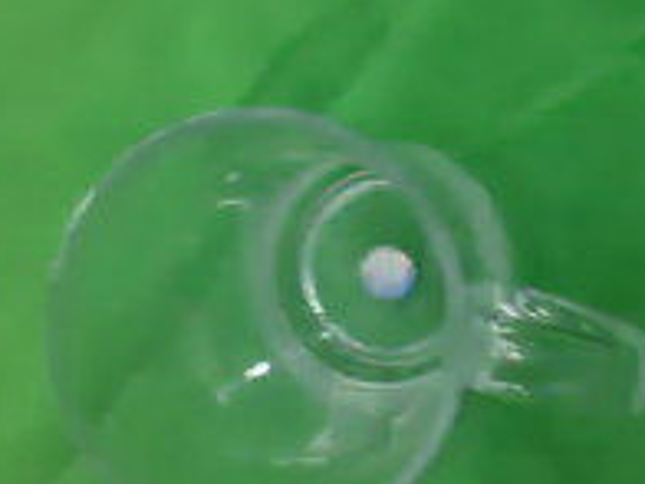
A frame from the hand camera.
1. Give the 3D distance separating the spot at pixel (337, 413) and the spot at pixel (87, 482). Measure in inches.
Roughly 3.1 inches in a straight line.
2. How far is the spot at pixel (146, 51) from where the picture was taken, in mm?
About 431 millimetres from the camera.
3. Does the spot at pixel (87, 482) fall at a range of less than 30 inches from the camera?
yes
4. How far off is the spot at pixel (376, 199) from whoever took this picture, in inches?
It's roughly 16.6 inches from the lens.
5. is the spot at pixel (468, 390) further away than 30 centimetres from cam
yes
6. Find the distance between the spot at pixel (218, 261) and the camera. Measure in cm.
The spot at pixel (218, 261) sits about 43.4 centimetres away.
